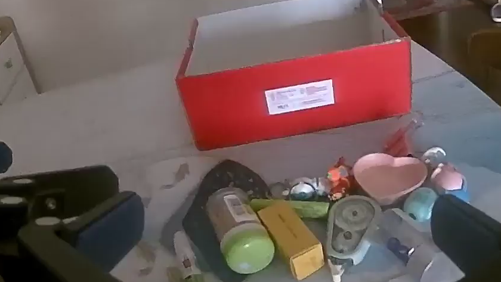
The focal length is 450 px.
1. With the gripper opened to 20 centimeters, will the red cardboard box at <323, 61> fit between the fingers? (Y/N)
N.
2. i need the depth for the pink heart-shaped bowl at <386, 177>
Relative to the camera, the pink heart-shaped bowl at <386, 177> sits at a depth of 42.2 centimeters.
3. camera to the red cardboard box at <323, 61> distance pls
The depth of the red cardboard box at <323, 61> is 48.1 centimeters.
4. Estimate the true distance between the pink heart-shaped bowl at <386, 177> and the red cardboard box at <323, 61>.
Measured in 3D, the distance from the pink heart-shaped bowl at <386, 177> to the red cardboard box at <323, 61> is 14.2 centimeters.
